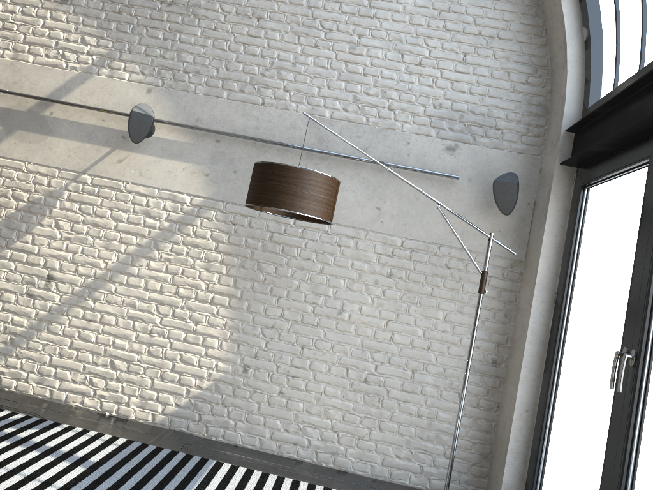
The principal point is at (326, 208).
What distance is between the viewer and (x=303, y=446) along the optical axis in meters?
4.06

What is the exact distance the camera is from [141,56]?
4.48 m

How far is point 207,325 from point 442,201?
1.98 meters

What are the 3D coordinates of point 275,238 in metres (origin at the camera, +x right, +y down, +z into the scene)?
(-0.38, 0.23, 4.25)

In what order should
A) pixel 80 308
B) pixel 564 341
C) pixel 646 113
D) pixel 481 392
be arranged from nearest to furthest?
pixel 646 113
pixel 564 341
pixel 481 392
pixel 80 308

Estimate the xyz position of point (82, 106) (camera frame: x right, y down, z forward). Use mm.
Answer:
(-1905, -797, 4407)

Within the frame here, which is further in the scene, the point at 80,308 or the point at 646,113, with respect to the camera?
the point at 80,308

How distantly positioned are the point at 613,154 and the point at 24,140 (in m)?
4.23

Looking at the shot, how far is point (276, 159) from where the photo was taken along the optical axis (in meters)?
4.32

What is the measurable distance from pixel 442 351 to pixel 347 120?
6.07 feet

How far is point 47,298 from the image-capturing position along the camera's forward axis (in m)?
4.31

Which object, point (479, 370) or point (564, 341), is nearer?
point (564, 341)

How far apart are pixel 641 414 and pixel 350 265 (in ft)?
7.06

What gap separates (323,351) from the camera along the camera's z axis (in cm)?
414

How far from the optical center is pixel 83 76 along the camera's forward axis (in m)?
4.49

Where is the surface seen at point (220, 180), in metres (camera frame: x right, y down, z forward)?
(-0.81, -0.21, 4.33)

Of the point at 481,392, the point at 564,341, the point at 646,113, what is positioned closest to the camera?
the point at 646,113

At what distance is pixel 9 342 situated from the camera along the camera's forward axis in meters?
4.29

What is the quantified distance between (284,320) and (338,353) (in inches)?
18.3

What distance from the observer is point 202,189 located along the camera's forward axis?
170 inches

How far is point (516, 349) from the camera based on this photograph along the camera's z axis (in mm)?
3889

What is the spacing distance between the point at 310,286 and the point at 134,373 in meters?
1.47

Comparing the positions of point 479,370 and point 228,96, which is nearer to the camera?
point 479,370
